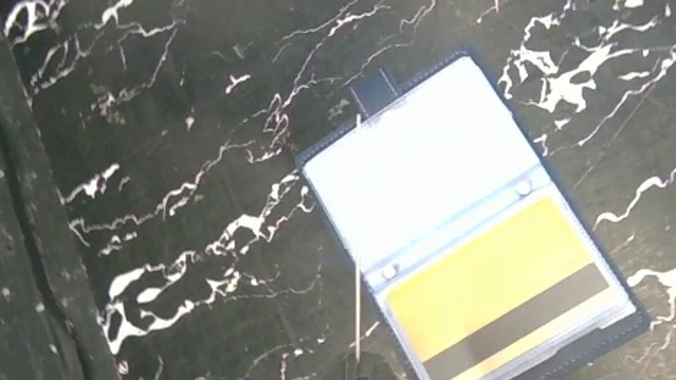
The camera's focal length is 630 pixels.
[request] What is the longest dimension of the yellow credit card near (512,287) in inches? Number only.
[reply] 3.5
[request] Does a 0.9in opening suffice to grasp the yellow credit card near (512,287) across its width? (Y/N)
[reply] N
